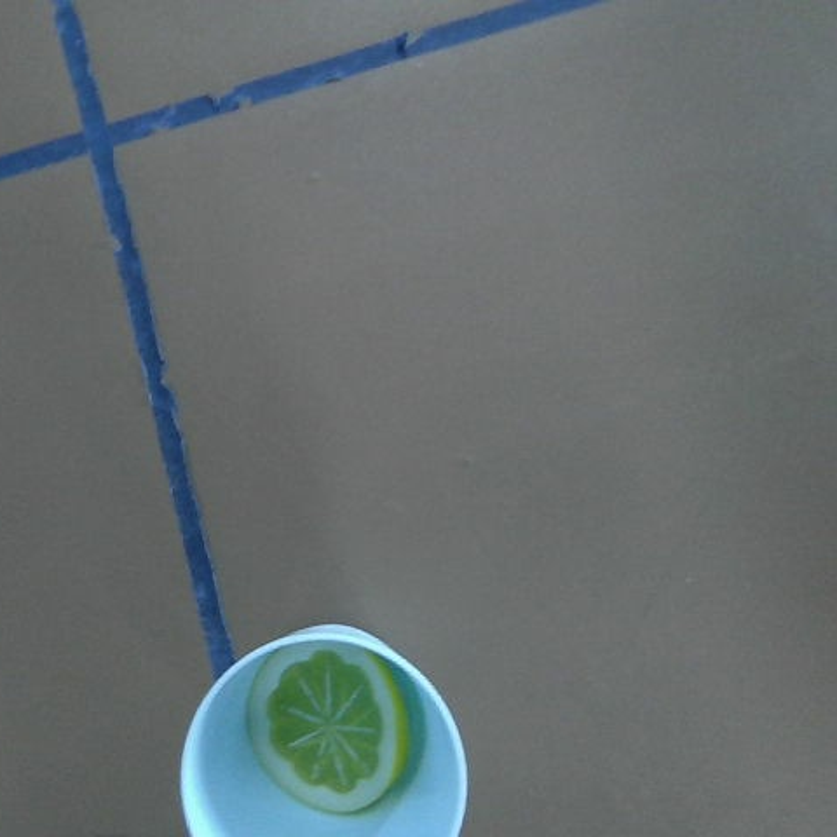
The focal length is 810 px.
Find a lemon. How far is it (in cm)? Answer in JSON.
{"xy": [326, 707], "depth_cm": 29.6}
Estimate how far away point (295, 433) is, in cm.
31.2
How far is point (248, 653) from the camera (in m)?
0.305
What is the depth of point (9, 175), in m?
0.329
